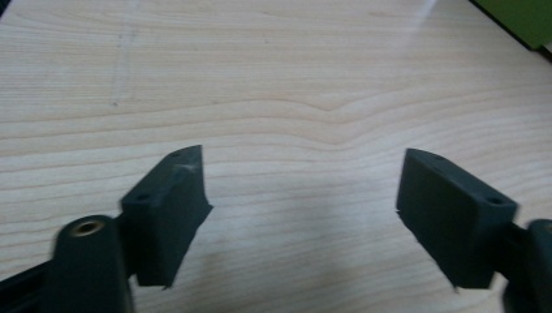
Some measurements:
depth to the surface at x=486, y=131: 172 mm.
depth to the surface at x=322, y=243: 126 mm.
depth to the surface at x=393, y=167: 153 mm.
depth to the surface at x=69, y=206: 124 mm.
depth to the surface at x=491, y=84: 199 mm.
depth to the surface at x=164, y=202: 68 mm.
